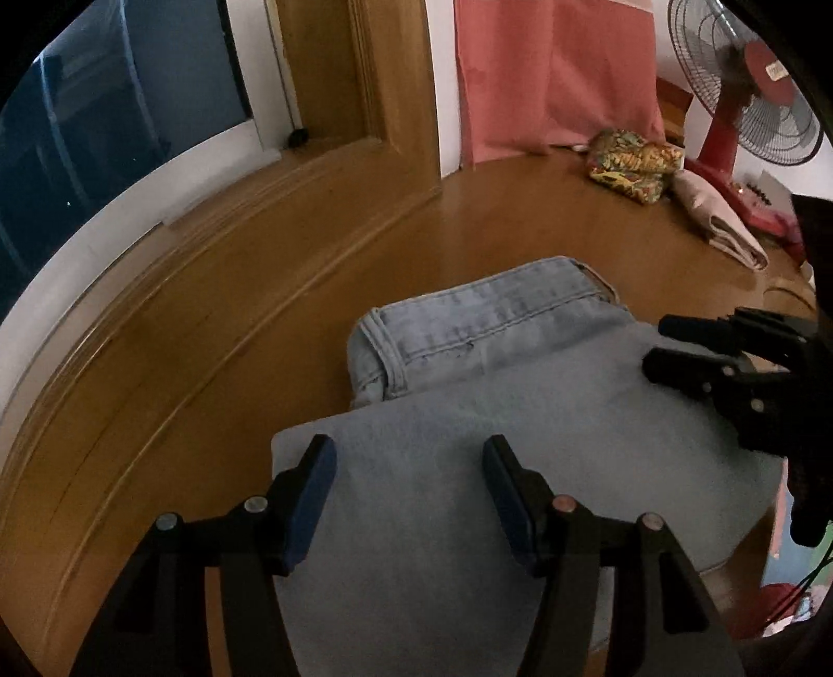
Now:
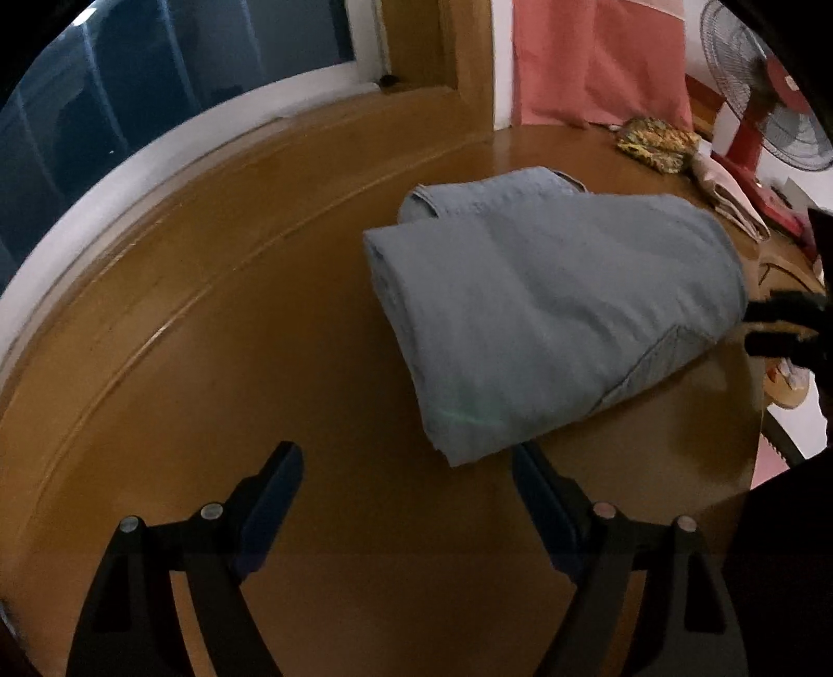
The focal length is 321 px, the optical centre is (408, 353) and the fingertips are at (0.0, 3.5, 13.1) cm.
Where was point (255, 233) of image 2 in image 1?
[153, 409]
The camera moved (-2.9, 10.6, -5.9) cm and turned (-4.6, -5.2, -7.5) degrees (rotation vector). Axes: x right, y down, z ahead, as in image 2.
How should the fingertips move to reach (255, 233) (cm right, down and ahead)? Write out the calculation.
In image 1: (153, 409)
Lens distortion: too large to triangulate
Estimated depth ≈ 24.1 cm
Right of the camera ≈ -13.3 cm
Down from the camera ≈ -10.5 cm
From the fingertips = (right, down, depth) - fingertips = (-13.3, -10.5, 24.1) - (0.0, 3.5, 13.1) = (-13.3, -14.0, 11.0) cm
If I closed now, would that point be between the fingertips? no
